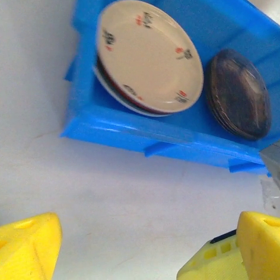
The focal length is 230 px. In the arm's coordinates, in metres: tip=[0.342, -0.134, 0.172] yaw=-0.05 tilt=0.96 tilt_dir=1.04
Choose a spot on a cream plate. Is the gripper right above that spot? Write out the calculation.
Cream plate: pixel (151, 54)
Spot straight below the gripper: (58, 225)
Error right in the picture ≈ 0.083 m
Error up in the picture ≈ 0.206 m
Picture right, in the arm's axes = (cos(yaw), sin(yaw)) = (cos(-0.05), sin(-0.05)) = (0.999, -0.050)
Picture up, in the arm's axes = (-sin(yaw), cos(yaw)) = (0.050, 0.999)
Move = error right * picture right + error up * picture up = 0.083 * (0.999, -0.050) + 0.206 * (0.050, 0.999) = (0.093, 0.202) m
Target = tip + move = (0.342, -0.134) + (0.093, 0.202) = (0.435, 0.068) m
Distance to move = sqrt(0.093^2 + 0.202^2) = 0.222 m
Lined up (within 0.02 m)? 0.222 >= 0.02, so no
